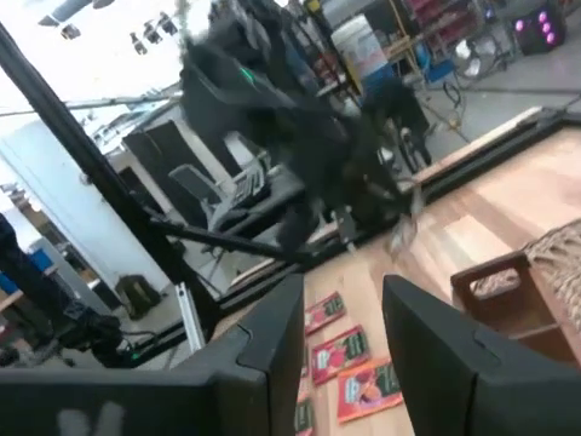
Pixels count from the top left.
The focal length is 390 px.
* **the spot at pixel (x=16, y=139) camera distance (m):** 3.89
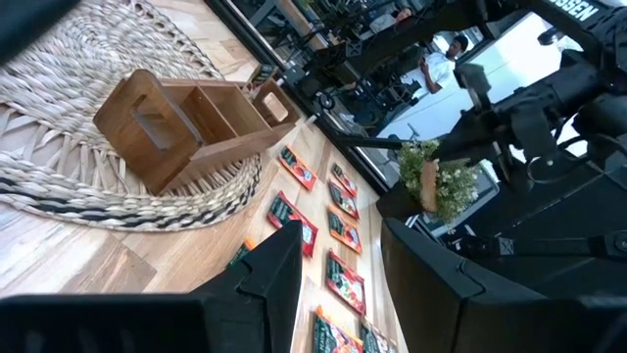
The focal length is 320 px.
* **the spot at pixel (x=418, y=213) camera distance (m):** 0.69
